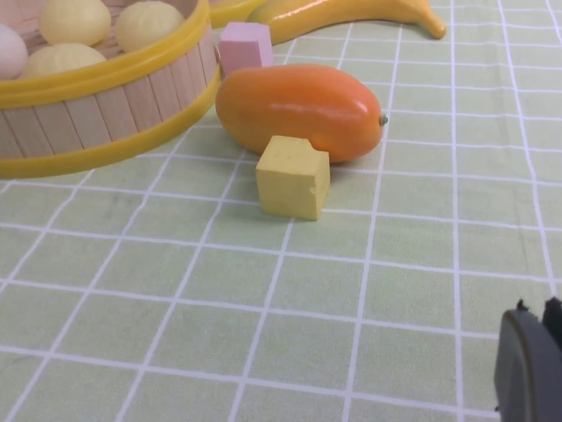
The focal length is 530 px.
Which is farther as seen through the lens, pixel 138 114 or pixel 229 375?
pixel 138 114

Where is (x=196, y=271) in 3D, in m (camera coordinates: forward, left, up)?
(0.311, 0.048, -0.035)

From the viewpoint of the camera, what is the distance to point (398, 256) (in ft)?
1.00

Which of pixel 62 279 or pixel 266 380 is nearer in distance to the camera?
pixel 266 380

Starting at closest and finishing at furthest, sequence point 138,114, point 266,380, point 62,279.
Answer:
point 266,380 → point 62,279 → point 138,114

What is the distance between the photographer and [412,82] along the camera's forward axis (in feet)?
1.48

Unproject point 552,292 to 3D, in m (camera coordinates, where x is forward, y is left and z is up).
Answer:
(0.274, -0.146, -0.044)

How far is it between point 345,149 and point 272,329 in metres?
0.13

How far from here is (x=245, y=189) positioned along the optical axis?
361 millimetres

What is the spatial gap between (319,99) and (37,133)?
0.18 metres

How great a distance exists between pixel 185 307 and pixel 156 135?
0.513 ft

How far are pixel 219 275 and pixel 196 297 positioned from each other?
0.060 feet

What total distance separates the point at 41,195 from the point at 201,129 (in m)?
0.12

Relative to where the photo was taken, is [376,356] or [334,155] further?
[334,155]

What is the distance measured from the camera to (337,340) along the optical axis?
266mm

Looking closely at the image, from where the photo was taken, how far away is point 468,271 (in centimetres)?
29.1

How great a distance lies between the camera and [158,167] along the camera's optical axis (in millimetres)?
385

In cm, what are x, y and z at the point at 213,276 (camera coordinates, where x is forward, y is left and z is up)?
(30.7, 3.8, -3.7)

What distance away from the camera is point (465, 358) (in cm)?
25.0

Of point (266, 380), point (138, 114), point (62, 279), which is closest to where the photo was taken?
point (266, 380)

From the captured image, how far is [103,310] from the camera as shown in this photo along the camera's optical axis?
297 mm

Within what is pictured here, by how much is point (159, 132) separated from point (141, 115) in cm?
2.0

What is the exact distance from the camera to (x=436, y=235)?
31.4 centimetres
